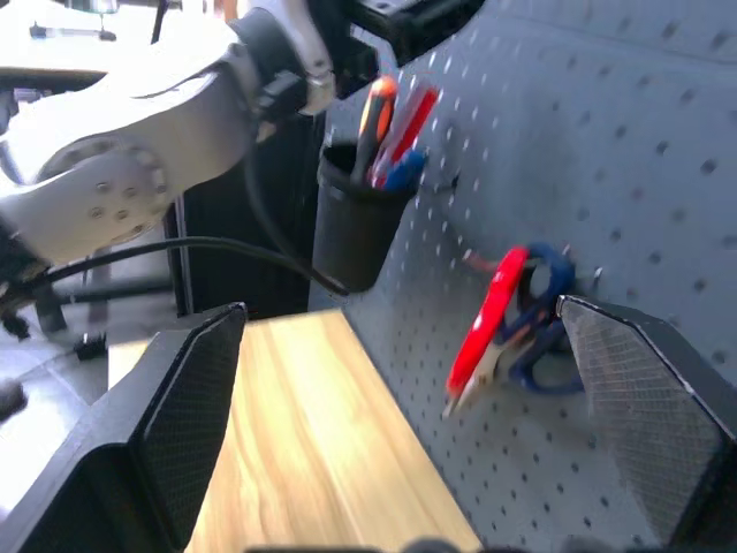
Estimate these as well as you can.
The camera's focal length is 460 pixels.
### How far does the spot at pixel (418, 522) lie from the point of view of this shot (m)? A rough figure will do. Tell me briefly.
Somewhere near 0.39 m.

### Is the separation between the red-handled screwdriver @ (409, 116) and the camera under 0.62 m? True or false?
True.

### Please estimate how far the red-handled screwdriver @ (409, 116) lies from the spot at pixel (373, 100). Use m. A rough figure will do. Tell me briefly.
Estimated: 0.04 m.

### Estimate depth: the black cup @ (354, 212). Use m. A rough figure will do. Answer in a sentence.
I'd estimate 0.34 m.

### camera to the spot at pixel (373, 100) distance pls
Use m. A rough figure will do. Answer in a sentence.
It's 0.35 m away.

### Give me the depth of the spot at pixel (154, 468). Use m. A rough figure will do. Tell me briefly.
Around 0.06 m.

